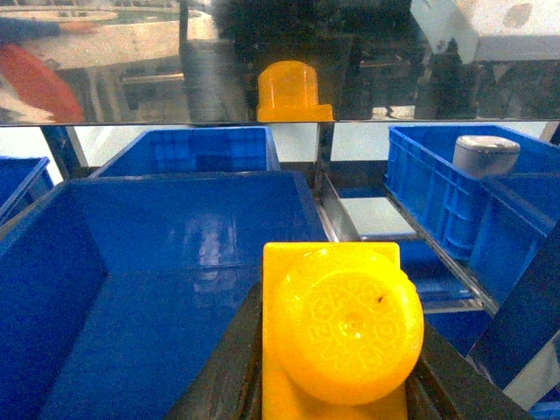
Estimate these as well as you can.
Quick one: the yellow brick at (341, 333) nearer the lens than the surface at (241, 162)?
Yes
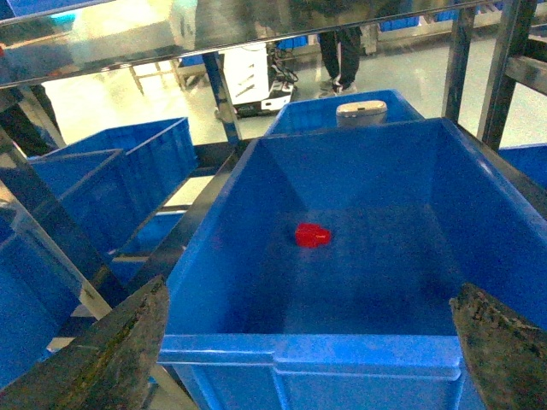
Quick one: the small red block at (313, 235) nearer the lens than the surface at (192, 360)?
No
